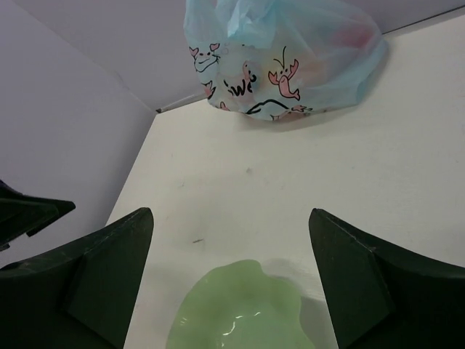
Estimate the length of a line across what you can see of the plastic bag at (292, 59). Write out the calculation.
Physical size ≈ 32.7 cm
Endpoints: (193, 59), (381, 59)
Apparent size = 381 - 193 = 188 px
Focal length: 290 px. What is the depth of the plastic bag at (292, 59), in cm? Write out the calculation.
Distance from the camera = focal length * physical size / apparent size = 290 * 32.7 / 188 = 50.4 cm
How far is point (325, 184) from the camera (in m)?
0.43
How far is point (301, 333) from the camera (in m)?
0.30
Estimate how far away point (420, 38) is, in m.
0.46
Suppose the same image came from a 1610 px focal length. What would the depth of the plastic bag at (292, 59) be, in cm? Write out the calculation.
Distance from the camera = focal length * physical size / apparent size = 1610 * 32.7 / 188 = 280.0 cm
